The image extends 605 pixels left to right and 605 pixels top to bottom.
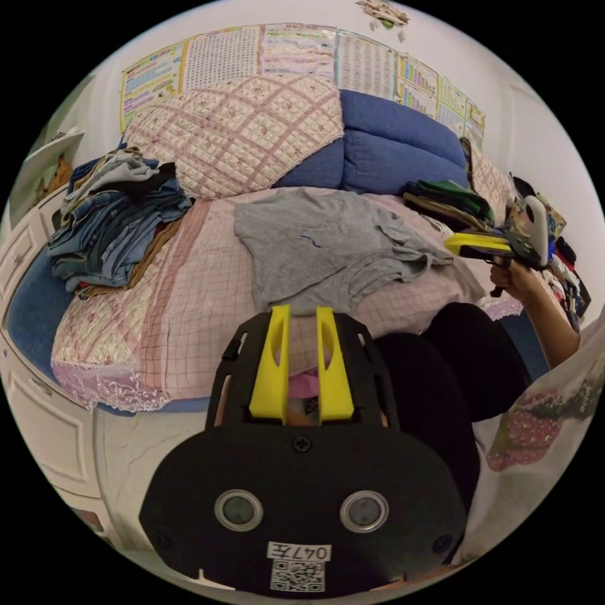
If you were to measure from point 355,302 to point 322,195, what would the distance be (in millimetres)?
941

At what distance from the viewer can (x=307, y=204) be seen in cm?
90.4

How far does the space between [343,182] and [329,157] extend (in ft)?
0.804

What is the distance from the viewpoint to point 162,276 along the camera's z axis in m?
0.514

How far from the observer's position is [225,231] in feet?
2.291

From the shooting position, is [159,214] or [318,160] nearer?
[159,214]

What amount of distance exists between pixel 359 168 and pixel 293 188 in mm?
554

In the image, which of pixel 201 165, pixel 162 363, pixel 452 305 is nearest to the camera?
pixel 162 363

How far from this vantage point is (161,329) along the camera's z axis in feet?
1.227

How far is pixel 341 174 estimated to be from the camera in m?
1.134

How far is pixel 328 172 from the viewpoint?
107.3cm

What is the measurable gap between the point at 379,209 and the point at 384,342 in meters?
0.946

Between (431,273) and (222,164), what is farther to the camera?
(222,164)

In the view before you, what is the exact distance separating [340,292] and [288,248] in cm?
25.9

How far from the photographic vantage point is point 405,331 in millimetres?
454

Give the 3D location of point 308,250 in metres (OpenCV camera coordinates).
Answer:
(0.007, -0.200, 0.585)

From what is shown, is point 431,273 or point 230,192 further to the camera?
point 230,192

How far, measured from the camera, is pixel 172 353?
1.136 feet

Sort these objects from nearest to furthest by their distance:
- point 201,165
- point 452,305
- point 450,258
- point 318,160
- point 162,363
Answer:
point 162,363 < point 452,305 < point 450,258 < point 201,165 < point 318,160

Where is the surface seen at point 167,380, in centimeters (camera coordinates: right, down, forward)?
(-32.3, 16.7, 31.8)

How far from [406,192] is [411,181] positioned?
0.149 meters

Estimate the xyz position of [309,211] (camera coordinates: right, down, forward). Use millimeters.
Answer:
(15, -507, 841)

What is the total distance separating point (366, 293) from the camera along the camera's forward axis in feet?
1.558
